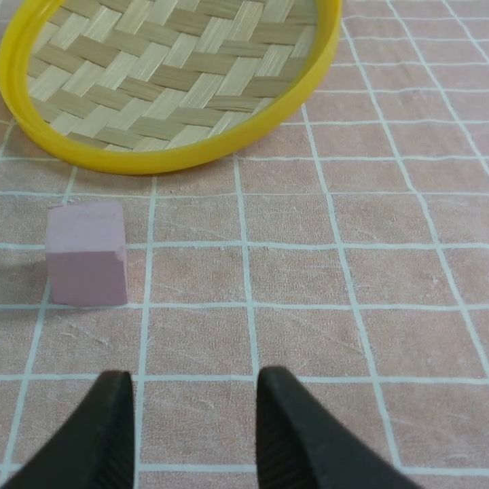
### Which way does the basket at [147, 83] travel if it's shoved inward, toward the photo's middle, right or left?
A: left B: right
B: right

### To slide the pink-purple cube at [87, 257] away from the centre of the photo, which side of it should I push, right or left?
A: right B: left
A: right

